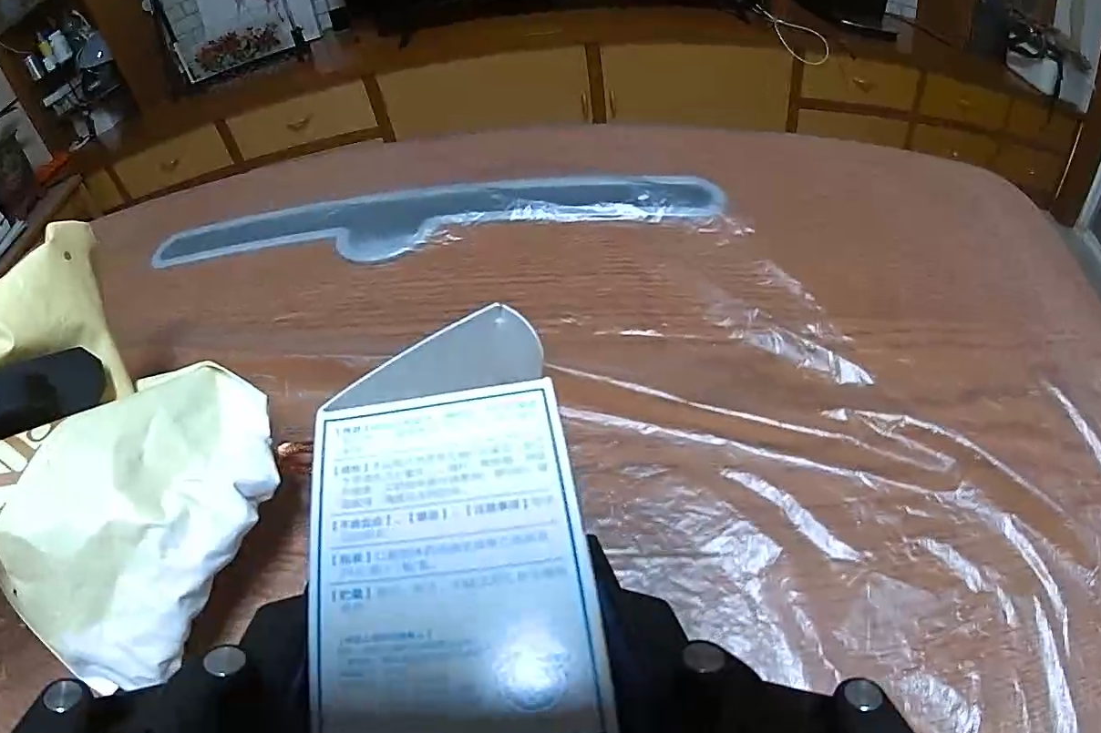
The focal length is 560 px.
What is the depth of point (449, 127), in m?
1.378
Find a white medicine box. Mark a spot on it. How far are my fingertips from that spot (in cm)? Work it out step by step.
Where the fingertips would meet: pixel (473, 575), depth ~ 12.9 cm
White medicine box: pixel (447, 564), depth ~ 8.3 cm
Ahead = object depth - fingertip depth = 8.3 - 12.9 = -4.6 cm
Right of the fingertips ~ -0.4 cm
Down from the fingertips ~ -1.5 cm
Straight-line distance = sqrt(ahead**2 + right**2 + down**2) = sqrt((-4.6)**2 + (-0.4)**2 + (-1.5)**2) = 4.9 cm
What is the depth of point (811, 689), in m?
0.097
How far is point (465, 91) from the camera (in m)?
1.285
